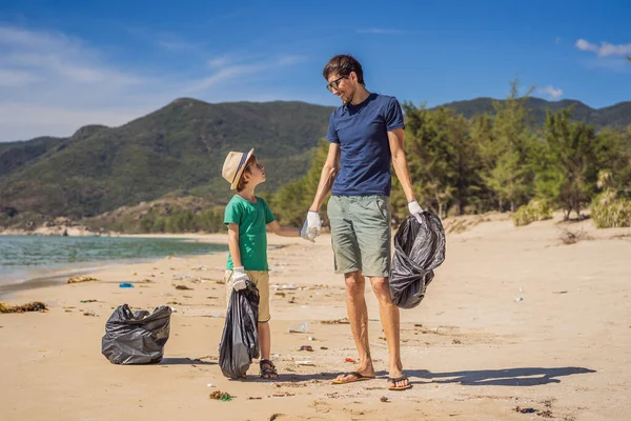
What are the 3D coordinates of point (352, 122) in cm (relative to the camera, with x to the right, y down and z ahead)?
(30, -70, 489)

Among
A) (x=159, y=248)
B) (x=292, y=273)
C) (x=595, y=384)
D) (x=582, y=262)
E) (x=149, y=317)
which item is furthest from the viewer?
(x=159, y=248)

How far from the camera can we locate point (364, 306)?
4879 mm

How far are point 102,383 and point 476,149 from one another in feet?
147

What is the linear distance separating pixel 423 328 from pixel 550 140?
23.0 meters

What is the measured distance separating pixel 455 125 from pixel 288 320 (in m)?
40.4

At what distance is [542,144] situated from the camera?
3080 centimetres

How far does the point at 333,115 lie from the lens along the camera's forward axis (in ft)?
17.0

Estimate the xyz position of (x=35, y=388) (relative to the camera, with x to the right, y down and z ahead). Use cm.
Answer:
(-191, 121, 418)

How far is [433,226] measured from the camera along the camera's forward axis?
15.8 ft

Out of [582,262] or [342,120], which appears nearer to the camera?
[342,120]

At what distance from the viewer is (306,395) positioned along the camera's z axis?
13.7ft

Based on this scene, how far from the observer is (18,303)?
32.1 feet

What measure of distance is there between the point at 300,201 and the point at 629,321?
67933mm

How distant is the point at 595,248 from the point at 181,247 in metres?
39.3

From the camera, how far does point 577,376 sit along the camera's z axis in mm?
4633

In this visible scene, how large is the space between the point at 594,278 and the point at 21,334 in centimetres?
891

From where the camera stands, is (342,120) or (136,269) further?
(136,269)

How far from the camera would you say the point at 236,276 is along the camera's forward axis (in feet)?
15.6

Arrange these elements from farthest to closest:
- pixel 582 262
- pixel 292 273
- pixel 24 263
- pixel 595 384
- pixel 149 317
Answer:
1. pixel 24 263
2. pixel 292 273
3. pixel 582 262
4. pixel 149 317
5. pixel 595 384

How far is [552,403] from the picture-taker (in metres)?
3.91

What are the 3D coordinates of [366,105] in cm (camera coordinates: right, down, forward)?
(41, -84, 489)

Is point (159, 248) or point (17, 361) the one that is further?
point (159, 248)
